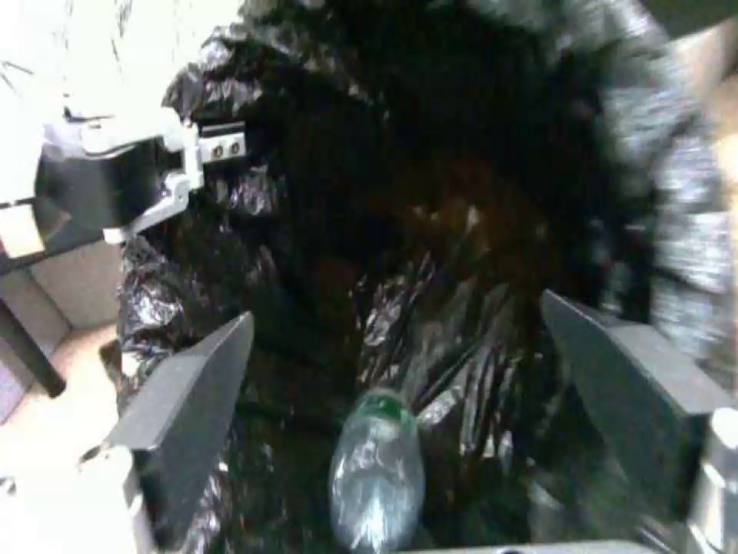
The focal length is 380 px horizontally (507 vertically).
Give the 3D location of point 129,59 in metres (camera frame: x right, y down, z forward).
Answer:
(-0.257, -0.172, 0.404)

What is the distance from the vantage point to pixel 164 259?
0.223m

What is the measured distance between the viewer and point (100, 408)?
600 millimetres

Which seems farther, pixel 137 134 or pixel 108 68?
pixel 108 68

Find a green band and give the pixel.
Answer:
[383,405]

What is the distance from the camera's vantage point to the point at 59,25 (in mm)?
376

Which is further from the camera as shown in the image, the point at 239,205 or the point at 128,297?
the point at 239,205

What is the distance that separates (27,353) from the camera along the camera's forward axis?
61.9 centimetres

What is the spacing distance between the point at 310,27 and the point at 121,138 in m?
0.129

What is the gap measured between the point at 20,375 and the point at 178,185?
67.6 cm

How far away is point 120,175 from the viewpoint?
0.173 meters

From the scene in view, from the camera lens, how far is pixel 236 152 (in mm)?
234

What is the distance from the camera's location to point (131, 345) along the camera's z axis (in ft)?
0.652

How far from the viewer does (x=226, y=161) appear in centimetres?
24.8

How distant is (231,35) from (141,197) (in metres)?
0.091

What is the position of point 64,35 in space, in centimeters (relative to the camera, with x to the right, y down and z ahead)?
(-30.6, -17.9, 37.9)

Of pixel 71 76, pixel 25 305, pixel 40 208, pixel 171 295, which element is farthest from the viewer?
pixel 25 305

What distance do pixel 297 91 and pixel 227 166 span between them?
6.2cm
